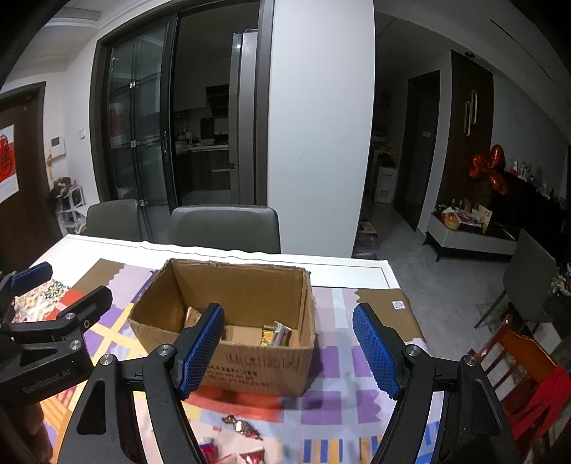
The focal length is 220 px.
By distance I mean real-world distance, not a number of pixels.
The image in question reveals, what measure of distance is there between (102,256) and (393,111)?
403.9cm

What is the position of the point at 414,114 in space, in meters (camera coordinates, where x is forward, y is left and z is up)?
(2.357, -1.787, 1.874)

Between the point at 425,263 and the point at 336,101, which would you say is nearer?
the point at 336,101

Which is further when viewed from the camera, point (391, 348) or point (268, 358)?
point (268, 358)

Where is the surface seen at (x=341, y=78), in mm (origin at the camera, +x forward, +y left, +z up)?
(947, -295, 935)

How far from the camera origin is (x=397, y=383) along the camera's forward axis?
64mm

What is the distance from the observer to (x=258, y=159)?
1237 millimetres

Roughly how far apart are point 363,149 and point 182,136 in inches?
132.14

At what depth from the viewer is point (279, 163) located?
123.9 centimetres

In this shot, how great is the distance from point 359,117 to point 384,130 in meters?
2.785

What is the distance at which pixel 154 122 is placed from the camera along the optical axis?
1218 mm

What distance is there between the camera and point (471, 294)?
148.1 cm

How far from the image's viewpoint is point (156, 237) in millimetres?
1752

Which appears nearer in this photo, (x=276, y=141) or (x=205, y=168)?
(x=276, y=141)

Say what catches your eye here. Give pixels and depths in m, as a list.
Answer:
- brown foil candy (242,427): 0.225 m
- yellow-green packet (276,336): 0.352 m
- open cardboard box (250,364): 0.224 m

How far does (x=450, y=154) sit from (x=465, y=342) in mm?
1801

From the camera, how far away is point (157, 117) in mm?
1200

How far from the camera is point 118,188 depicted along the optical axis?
1496 millimetres
